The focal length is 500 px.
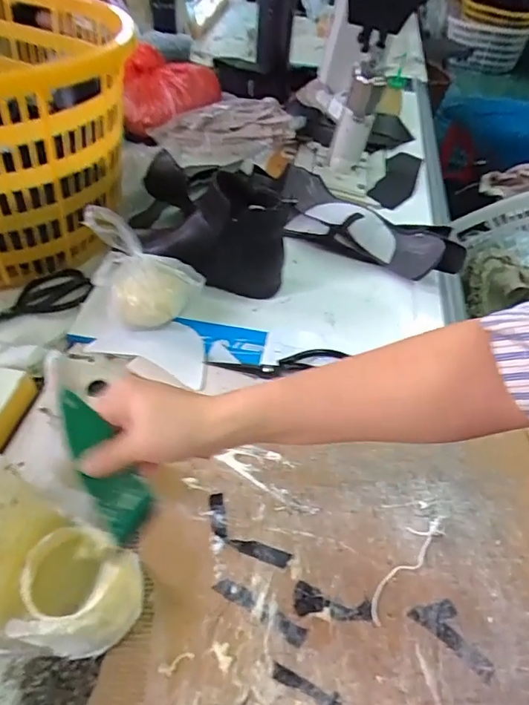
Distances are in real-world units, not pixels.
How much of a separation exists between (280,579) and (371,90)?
75.4 centimetres

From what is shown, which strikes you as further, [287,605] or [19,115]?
[19,115]

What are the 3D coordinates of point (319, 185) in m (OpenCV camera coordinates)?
(0.093, -0.283, 0.850)

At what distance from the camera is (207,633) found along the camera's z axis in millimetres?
390

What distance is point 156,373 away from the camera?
0.582 m

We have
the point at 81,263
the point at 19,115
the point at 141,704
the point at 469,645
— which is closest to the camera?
the point at 141,704

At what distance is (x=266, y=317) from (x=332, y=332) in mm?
91

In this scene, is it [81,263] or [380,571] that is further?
[81,263]

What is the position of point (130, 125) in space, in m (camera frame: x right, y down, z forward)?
(-0.290, -0.492, 1.088)

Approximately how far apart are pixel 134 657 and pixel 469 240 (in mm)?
1405

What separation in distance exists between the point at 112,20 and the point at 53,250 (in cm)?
37.0

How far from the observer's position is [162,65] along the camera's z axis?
107.7cm

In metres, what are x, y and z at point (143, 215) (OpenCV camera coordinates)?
(-0.196, -0.221, 0.811)

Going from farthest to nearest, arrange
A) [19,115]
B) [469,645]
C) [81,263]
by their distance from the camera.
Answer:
1. [81,263]
2. [19,115]
3. [469,645]

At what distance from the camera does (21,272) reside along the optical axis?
713 mm

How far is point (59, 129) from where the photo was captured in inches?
23.81

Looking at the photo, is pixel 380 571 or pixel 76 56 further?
pixel 76 56

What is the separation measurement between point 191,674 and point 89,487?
15.8cm

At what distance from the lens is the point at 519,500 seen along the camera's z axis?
19.39 inches

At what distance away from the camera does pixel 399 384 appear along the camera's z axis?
0.325 m

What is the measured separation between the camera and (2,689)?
38.0 cm

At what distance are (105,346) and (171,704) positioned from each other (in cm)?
39.6

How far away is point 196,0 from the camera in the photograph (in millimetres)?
2205
